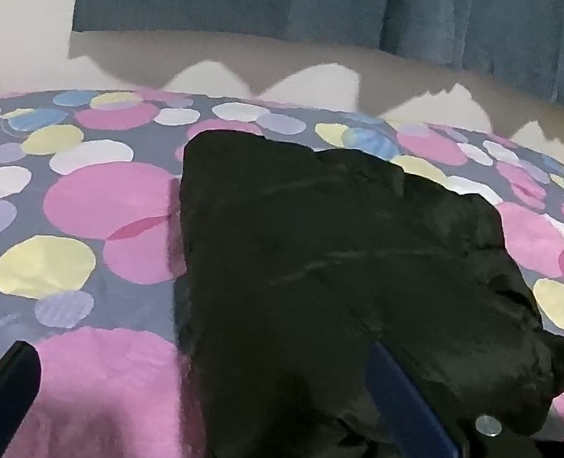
Operator: What distance separates point (95, 455) from point (184, 416), in centimeters? Just the number.
Robot: 6.0
Operator: Which is more close to camera, point (299, 92) or point (437, 419)?
Robot: point (437, 419)
Operator: How far into the scene is the bedspread at (73, 304), counting from the camera, in centimeters? Just the number.
Robot: 28.2
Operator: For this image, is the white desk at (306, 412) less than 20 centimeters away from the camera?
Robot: Not in view
